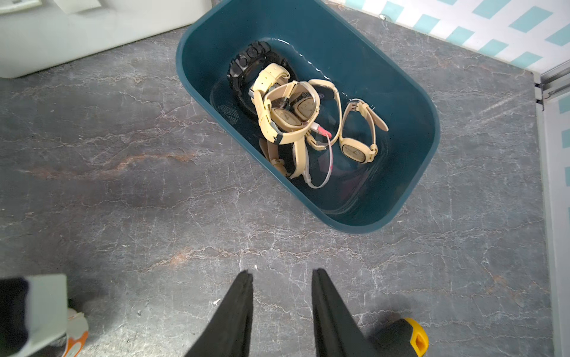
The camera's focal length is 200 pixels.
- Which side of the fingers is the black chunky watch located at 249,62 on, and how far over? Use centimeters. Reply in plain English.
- For the black chunky watch located at 249,62: 3.4 centimetres to the left.
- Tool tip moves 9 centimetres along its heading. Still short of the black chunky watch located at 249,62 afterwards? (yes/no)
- Yes.
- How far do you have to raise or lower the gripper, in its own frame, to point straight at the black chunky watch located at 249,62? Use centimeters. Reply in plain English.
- Moving 9.1 centimetres up aligns it.
